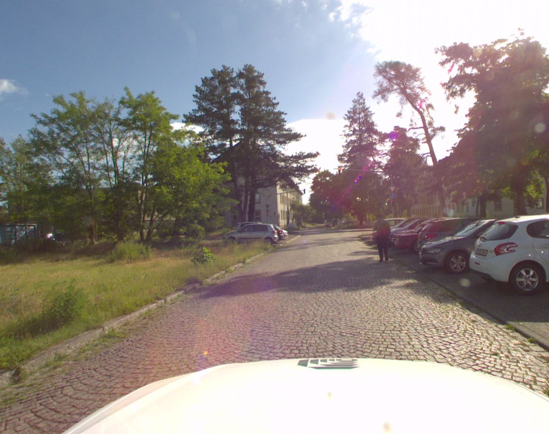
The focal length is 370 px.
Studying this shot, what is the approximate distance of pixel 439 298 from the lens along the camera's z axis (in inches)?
265

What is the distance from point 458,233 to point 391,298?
468 centimetres

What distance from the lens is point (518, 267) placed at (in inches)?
251

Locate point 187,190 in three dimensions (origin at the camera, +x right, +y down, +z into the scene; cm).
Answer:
(-519, -162, 2386)

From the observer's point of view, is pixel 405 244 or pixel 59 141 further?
pixel 59 141

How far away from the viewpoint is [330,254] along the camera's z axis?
52.9ft

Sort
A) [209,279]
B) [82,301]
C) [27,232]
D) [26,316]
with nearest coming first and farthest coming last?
[82,301], [26,316], [209,279], [27,232]

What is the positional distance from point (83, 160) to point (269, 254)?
14920 mm

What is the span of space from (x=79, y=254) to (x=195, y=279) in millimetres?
12400

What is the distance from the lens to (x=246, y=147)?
41.8 meters

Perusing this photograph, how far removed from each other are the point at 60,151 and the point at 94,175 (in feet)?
9.91

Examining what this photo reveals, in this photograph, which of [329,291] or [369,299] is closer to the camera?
[369,299]

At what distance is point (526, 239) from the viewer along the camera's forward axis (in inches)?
254

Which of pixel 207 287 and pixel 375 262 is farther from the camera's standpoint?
pixel 375 262

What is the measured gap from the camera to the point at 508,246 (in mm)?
6441

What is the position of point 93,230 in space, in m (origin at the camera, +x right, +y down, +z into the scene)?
(-11.76, 0.87, 26.26)

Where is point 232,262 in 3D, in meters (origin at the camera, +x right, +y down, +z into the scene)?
(-1.42, 1.65, 13.61)

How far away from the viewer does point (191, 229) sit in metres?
24.4

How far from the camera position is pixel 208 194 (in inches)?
982

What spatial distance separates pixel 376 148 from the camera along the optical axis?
6204 cm

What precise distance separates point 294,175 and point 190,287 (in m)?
34.1

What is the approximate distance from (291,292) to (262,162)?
39.5 meters

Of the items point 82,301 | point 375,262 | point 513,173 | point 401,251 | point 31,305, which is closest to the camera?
point 82,301
